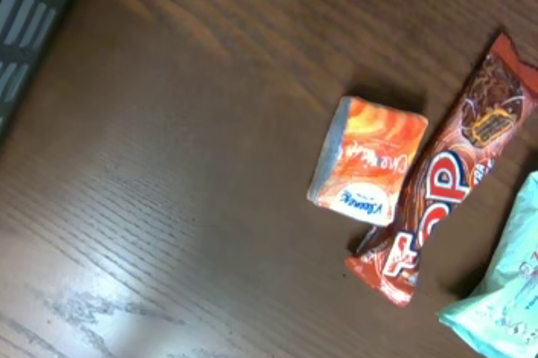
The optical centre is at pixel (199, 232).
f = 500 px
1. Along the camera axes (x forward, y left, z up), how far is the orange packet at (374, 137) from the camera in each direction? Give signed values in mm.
309, -109, 59
